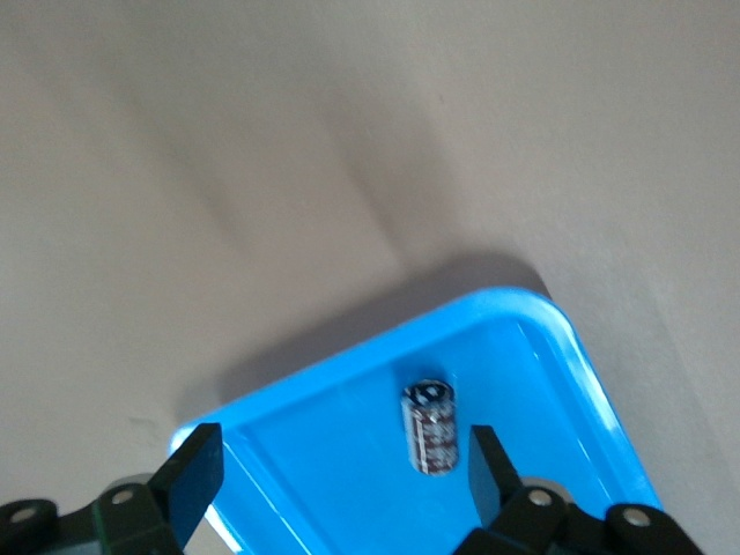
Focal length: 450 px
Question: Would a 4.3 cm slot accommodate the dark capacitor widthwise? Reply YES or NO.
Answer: YES

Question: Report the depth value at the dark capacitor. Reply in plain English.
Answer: 24.6 cm.

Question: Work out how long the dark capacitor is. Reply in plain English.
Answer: Roughly 5.5 cm.

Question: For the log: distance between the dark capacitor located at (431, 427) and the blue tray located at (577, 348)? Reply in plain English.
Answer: Approximately 8.7 cm.

